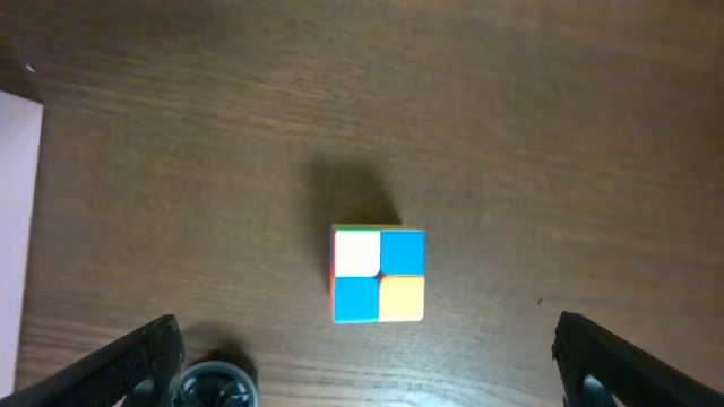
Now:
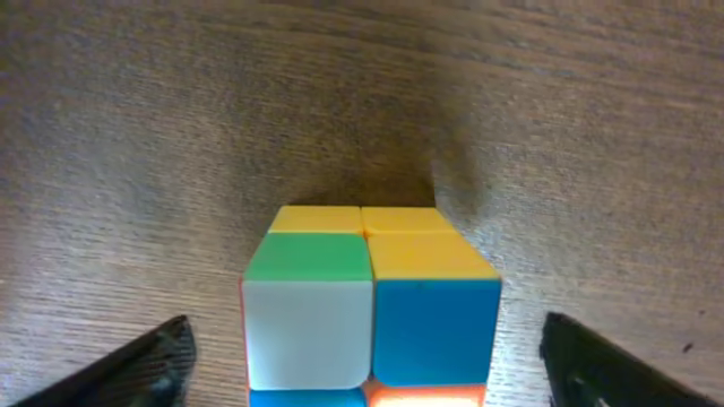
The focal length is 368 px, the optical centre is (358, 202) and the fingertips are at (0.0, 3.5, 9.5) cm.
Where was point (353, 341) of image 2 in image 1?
[373, 255]
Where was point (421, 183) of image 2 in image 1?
[392, 213]
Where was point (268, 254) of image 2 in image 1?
[340, 228]
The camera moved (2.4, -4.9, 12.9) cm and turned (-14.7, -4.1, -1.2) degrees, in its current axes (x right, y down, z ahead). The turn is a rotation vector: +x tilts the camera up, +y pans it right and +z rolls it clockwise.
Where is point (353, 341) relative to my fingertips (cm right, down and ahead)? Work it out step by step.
Same point in image 1: (373, 255)
Lens distortion: small
Corrected for the turn = (373, 255) rotated by (14.7, 4.1, 1.2) degrees = (399, 161)
Disparity in y = 161 − 341 = -180 px
Pixels from centre = 161 − 202 = -41 px
Depth = (focal length × move down − pixels from centre × move ahead) ÷ disparity = (368 × (-4.9) − (-41) × 12.9) ÷ (-180) = (-1803.2 − (-528.9)) ÷ (-180) = -1274.3 ÷ (-180) = 7.1 cm
Right of the camera = (x − centre x) × depth ÷ focal length = (353 − 358) × 7.1 ÷ 368 = -0.1 cm
Down from the camera = (y − centre y) × depth ÷ focal length = (341 − 202) × 7.1 ÷ 368 = 2.7 cm
Offset = (right, down, depth) − fingertips = (-0.1, 2.7, 7.1) − (0.0, 3.5, 9.5) = (-0.1, -0.8, -2.4) cm
Between the fingers? maybe
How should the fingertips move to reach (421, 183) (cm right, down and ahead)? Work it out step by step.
Same point in image 1: (392, 213)
Lens distortion: small
Corrected for the turn = (392, 213) rotated by (14.7, 4.1, 1.2) degrees = (421, 118)
Disparity in y = 118 − 183 = -65 px
Pixels from centre = 118 − 202 = -84 px
Depth = (focal length × move down − pixels from centre × move ahead) ÷ disparity = (368 × (-4.9) − (-84) × 12.9) ÷ (-65) = (-1803.2 − (-1083.6)) ÷ (-65) = -719.6 ÷ (-65) = 11.1 cm
Right of the camera = (x − centre x) × depth ÷ focal length = (421 − 358) × 11.1 ÷ 368 = 1.9 cm
Down from the camera = (y − centre y) × depth ÷ focal length = (183 − 202) × 11.1 ÷ 368 = -0.6 cm
Offset = (right, down, depth) − fingertips = (1.9, -0.6, 11.1) − (0.0, 3.5, 9.5) = (1.9, -4.1, 1.6) cm
Between the fingers? no
